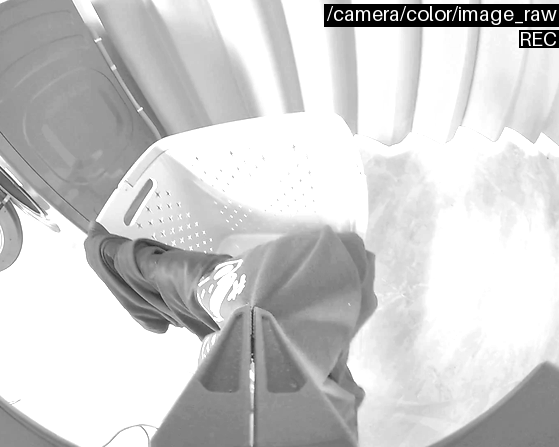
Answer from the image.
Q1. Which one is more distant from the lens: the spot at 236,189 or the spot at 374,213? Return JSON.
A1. {"value": "spot at 374,213"}

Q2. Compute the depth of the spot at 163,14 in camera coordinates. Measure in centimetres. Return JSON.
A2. {"value_cm": 36.6}

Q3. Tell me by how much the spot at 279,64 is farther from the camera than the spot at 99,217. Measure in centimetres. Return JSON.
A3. {"value_cm": 25.0}

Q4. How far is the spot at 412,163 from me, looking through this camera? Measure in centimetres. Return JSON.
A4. {"value_cm": 66.3}

